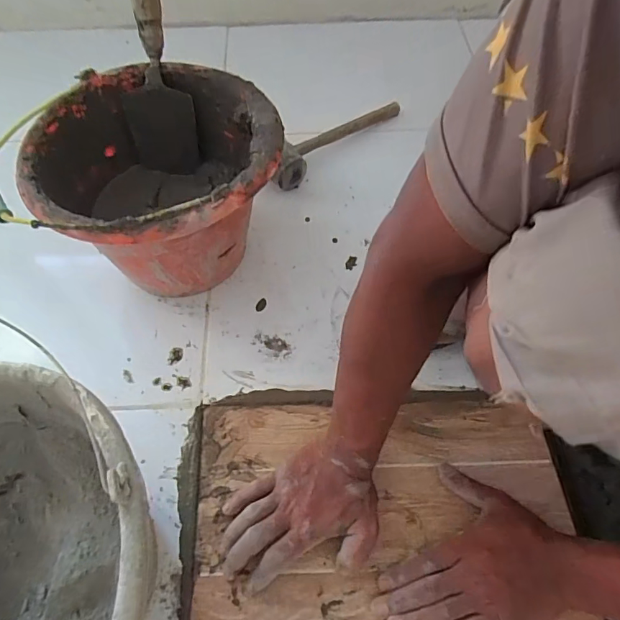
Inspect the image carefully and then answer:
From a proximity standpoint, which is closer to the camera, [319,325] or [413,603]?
[413,603]

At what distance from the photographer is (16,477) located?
1.288 feet

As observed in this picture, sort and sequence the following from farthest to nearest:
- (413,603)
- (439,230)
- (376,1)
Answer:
(376,1), (413,603), (439,230)

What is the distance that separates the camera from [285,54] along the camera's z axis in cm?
107.7

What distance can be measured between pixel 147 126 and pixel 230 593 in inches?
22.11

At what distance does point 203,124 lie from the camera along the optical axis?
1.922 ft

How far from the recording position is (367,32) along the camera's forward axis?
1.049m

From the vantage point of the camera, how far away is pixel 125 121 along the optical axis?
566mm

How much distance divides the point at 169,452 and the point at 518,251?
0.425m

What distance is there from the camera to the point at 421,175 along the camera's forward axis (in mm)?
294

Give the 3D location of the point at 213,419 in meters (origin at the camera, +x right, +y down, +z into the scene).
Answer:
(-0.118, 0.131, 0.519)

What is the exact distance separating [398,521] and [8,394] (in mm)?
396

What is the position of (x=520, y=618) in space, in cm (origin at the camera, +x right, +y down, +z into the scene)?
(19.3, 28.6, 41.6)

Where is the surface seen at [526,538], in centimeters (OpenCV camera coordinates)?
(20.4, 21.7, 42.9)

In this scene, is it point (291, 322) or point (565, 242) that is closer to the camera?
point (565, 242)

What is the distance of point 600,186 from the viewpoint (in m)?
0.208

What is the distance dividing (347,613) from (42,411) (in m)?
0.345

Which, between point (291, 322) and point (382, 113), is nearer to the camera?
point (291, 322)

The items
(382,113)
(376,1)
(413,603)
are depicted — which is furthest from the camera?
(376,1)

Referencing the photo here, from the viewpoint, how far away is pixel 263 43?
3.364 ft

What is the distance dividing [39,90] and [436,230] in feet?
4.088

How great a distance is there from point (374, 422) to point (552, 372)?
0.227m

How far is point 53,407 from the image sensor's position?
36.3 centimetres
